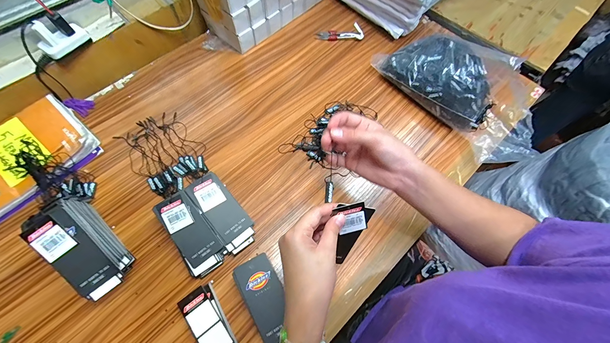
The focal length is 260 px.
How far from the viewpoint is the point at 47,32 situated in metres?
0.42

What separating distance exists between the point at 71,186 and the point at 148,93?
21.3cm

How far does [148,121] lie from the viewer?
48.3 centimetres

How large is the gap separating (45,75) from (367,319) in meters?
0.69

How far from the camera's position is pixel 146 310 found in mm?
357

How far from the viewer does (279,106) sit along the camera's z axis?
1.644 ft

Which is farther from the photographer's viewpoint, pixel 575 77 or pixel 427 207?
pixel 575 77

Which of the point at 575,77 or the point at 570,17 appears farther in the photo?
the point at 575,77

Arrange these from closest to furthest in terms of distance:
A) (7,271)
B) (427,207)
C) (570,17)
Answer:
(427,207), (7,271), (570,17)

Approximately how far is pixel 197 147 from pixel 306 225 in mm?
286

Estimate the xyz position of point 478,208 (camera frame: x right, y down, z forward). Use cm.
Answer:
(21.8, 4.6, 32.4)

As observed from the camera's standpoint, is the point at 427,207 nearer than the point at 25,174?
Yes

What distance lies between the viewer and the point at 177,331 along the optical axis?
347 millimetres

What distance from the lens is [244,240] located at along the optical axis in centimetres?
39.2

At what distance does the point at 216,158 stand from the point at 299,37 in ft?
1.14

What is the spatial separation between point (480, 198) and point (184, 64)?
591 mm

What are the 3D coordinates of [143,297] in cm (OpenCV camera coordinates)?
(-22.9, 17.8, 36.4)

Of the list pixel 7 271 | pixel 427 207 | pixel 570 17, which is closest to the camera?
pixel 427 207

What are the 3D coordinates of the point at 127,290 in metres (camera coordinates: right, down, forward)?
(-0.253, 0.169, 0.367)

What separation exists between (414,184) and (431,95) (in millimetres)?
249

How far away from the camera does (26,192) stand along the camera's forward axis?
407 millimetres

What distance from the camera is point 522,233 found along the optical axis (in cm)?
31.8

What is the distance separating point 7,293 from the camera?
366 mm
